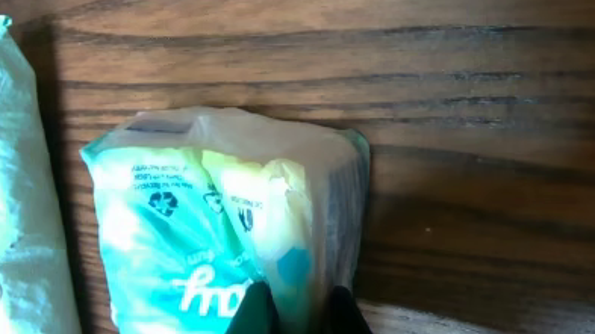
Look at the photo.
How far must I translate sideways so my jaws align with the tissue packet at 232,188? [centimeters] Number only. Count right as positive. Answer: -1.4
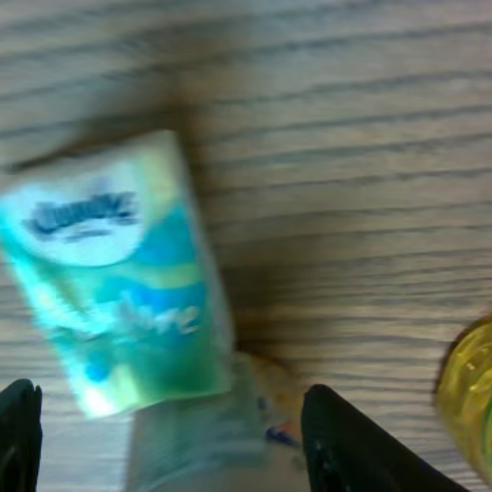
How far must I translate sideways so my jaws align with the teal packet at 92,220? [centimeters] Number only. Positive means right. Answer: -2.2
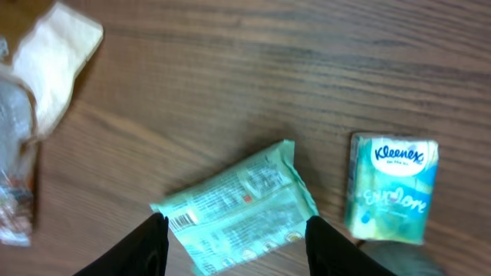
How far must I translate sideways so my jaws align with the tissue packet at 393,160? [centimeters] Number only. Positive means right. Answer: 10.0
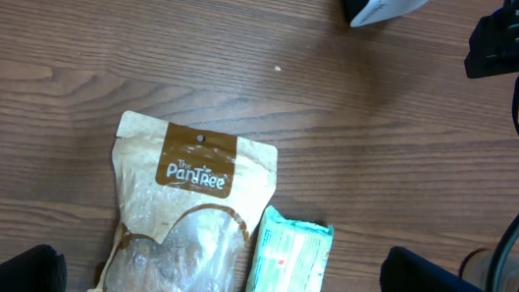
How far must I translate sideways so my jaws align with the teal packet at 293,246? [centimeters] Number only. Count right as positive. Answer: 7.6
